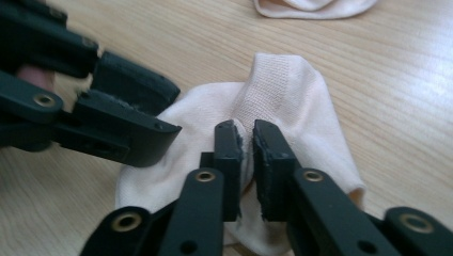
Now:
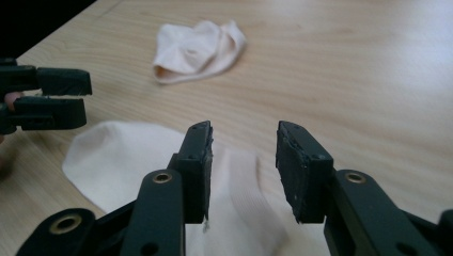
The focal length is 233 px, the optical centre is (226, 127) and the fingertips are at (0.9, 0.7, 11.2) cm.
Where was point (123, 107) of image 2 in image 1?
[204, 35]
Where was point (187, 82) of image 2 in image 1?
[299, 20]
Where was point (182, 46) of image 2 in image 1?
out of view
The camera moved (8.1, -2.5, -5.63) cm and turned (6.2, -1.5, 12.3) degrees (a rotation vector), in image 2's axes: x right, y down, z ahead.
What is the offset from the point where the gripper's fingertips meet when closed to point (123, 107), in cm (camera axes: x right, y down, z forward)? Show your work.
In image 1: (204, 35)
Lens distortion: small
Without the rotation = (204, 35) rotated by (-6.2, 1.5, -12.3) degrees = (195, 69)
Shift in x = 195 − 123 = 72 px
Pixels from centre = 195 − 226 = -31 px
Depth = (focal length × move right − pixels from centre × move ahead) ÷ shift = (233 × 8.1 − (-31) × (-5.63)) ÷ 72 = (1887.3 − 174.53) ÷ 72 = 1712.77 ÷ 72 = 23.8 cm
Right of the camera = (x − centre x) × depth ÷ focal length = (123 − 226) × 23.8 ÷ 233 = -10.5 cm
Down from the camera = (y − centre y) × depth ÷ focal length = (107 − 127) × 23.8 ÷ 233 = -2.0 cm
Offset = (right, down, depth) − fingertips = (-10.5, -2.0, 23.8) − (0.9, 0.7, 11.2) = (-11.4, -2.7, 12.6) cm
Is that point where the fingertips would close? no
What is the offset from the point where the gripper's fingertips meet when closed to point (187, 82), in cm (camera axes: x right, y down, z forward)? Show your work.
In image 1: (299, 20)
Lens distortion: small
Without the rotation = (299, 20) rotated by (-6.2, 1.5, -12.3) degrees = (281, 35)
Shift in x = 281 − 187 = 94 px
Pixels from centre = 281 − 226 = 55 px
Depth = (focal length × move right − pixels from centre × move ahead) ÷ shift = (233 × 8.1 − 55 × (-5.63)) ÷ 94 = (1887.3 − (-309.65)) ÷ 94 = 2196.95 ÷ 94 = 23.4 cm
Right of the camera = (x − centre x) × depth ÷ focal length = (187 − 226) × 23.4 ÷ 233 = -3.9 cm
Down from the camera = (y − centre y) × depth ÷ focal length = (82 − 127) × 23.4 ÷ 233 = -4.5 cm
Offset = (right, down, depth) − fingertips = (-3.9, -4.5, 23.4) − (0.9, 0.7, 11.2) = (-4.8, -5.2, 12.2) cm
Is that point where the fingertips would close? no
